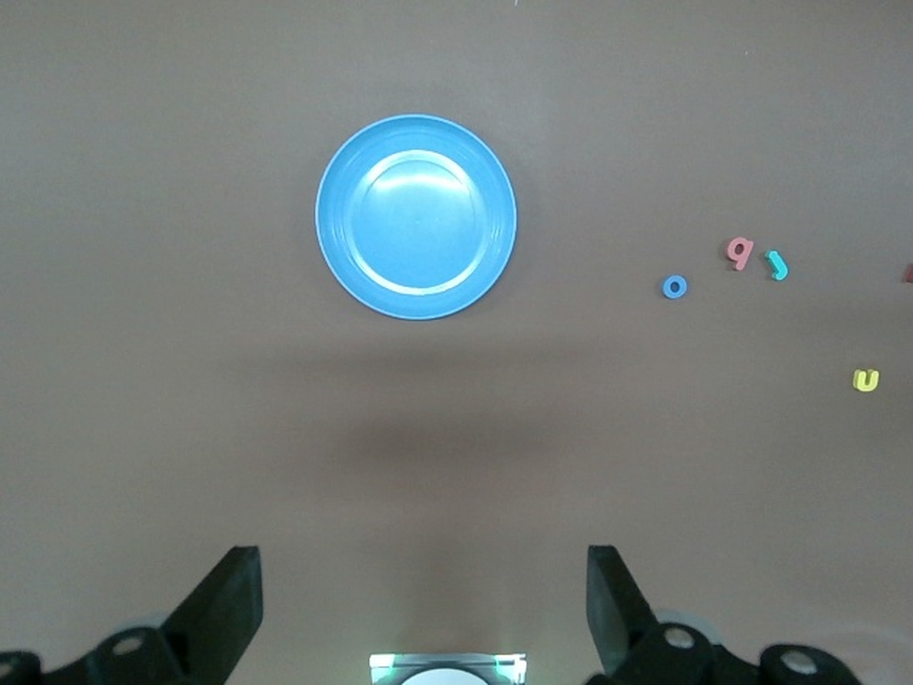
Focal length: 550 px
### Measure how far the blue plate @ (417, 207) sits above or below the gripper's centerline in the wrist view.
Up: 6.7 inches

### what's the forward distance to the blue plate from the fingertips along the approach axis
Approx. 16.1 inches

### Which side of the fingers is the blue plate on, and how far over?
Left: 1.4 inches

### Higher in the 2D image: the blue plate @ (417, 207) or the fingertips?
The blue plate @ (417, 207)

